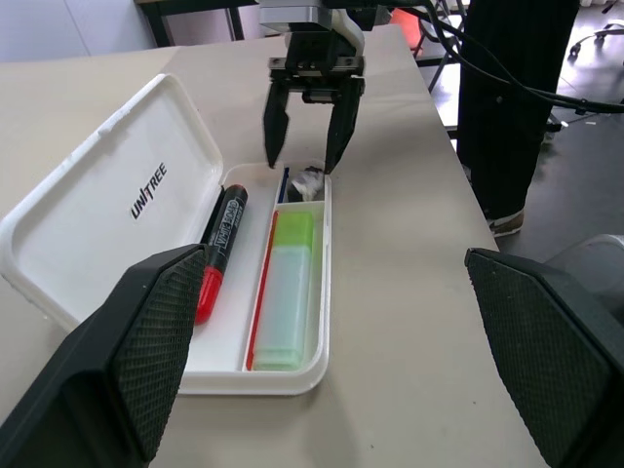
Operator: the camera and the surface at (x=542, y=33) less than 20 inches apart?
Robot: No.
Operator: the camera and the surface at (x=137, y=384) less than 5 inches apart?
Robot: Yes.
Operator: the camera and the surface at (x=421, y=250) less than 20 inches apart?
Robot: Yes.
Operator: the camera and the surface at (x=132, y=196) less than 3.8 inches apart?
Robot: No.
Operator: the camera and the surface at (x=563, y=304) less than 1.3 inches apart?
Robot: No.
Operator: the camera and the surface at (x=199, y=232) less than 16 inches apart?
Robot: Yes.
